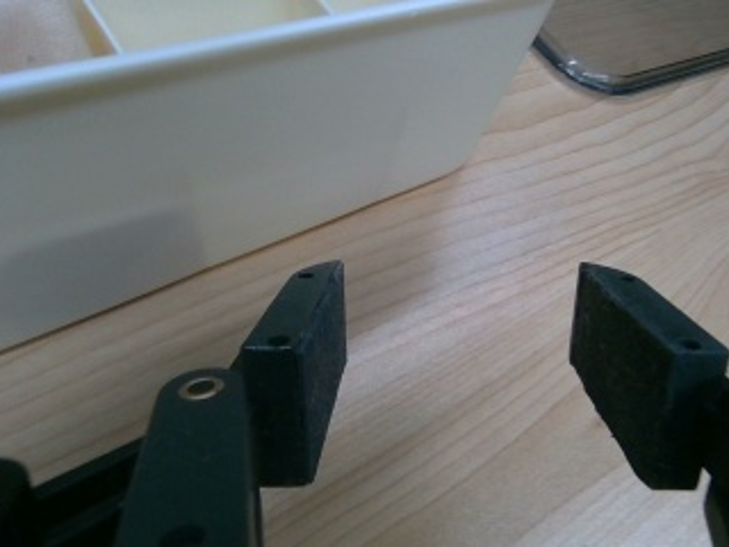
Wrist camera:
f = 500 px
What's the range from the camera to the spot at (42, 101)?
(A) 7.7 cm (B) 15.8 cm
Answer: (A) 7.7 cm
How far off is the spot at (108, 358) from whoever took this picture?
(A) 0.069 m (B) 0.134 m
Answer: (B) 0.134 m
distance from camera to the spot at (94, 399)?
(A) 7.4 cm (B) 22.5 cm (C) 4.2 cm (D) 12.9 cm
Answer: (D) 12.9 cm
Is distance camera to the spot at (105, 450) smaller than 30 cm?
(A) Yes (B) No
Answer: (A) Yes
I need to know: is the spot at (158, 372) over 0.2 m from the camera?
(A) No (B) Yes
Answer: (A) No
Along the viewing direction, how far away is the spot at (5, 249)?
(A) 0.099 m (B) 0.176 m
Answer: (A) 0.099 m
